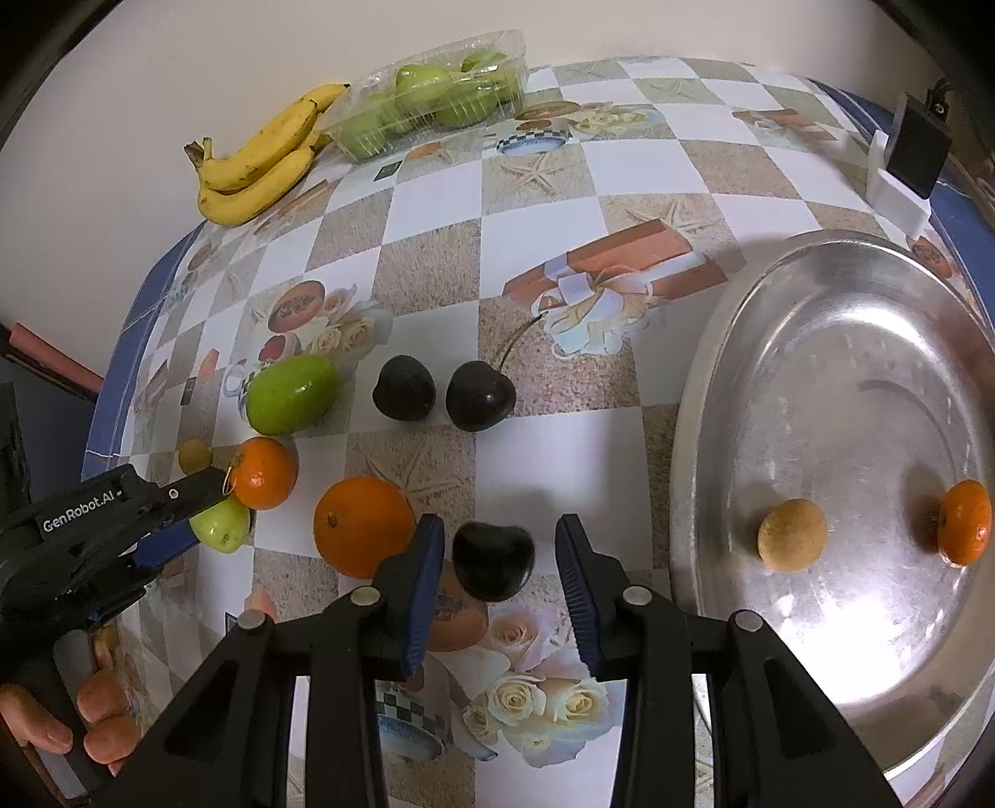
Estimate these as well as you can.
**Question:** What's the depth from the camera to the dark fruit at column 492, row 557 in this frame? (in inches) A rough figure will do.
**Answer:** around 4 in

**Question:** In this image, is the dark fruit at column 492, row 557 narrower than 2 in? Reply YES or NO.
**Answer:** YES

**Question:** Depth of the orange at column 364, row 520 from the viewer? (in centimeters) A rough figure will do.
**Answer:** around 12 cm

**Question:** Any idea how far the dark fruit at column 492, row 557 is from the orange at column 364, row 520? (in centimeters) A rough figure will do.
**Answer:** around 5 cm

